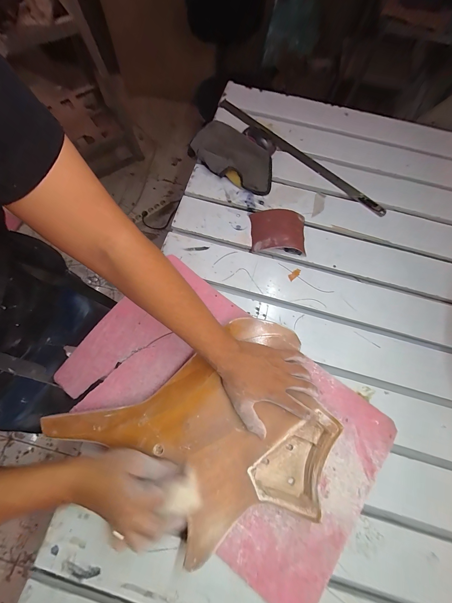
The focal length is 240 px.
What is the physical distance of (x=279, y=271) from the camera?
0.53 meters

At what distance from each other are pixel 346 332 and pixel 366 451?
208 millimetres

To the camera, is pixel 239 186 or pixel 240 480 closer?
pixel 240 480

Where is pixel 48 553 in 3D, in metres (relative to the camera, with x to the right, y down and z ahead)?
(-0.272, 0.386, 0.370)

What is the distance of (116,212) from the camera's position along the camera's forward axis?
0.25 meters

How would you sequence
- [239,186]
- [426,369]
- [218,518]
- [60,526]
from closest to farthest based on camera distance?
[218,518]
[60,526]
[426,369]
[239,186]

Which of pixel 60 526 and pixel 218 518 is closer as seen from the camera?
pixel 218 518

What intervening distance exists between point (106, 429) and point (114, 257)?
28.6 cm

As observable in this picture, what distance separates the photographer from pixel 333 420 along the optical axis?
390mm

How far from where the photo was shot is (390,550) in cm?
38.3

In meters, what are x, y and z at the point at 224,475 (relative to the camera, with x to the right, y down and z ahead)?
(-0.003, 0.260, 0.361)

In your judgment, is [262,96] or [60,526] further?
[262,96]

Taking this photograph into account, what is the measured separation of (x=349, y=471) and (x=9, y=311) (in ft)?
2.01

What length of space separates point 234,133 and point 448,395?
73.4cm

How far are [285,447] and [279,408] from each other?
0.261ft

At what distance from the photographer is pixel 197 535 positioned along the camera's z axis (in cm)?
33.9

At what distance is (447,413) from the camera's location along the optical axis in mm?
448

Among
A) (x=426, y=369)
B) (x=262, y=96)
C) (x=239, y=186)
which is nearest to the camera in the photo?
(x=426, y=369)

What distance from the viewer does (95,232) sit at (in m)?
0.24

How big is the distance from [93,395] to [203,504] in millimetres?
253

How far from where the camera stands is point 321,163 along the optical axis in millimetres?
616

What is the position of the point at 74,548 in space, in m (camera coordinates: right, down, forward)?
(-0.233, 0.381, 0.373)

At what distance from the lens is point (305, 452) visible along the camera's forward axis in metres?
0.41
